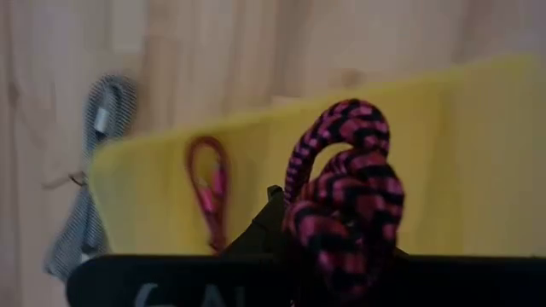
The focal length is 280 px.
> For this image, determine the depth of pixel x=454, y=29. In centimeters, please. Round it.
Pixel x=454, y=29 appears at a camera distance of 21 centimeters.
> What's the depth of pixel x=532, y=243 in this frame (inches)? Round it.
The camera sees pixel x=532, y=243 at a depth of 10 inches.
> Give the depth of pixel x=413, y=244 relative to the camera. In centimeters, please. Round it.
Pixel x=413, y=244 appears at a camera distance of 24 centimeters.
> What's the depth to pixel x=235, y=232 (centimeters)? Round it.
The camera is separated from pixel x=235, y=232 by 23 centimeters.
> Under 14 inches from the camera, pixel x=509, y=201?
Yep
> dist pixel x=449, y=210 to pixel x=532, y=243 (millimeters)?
The distance separating pixel x=449, y=210 and pixel x=532, y=243 is roughly 90 millimeters.
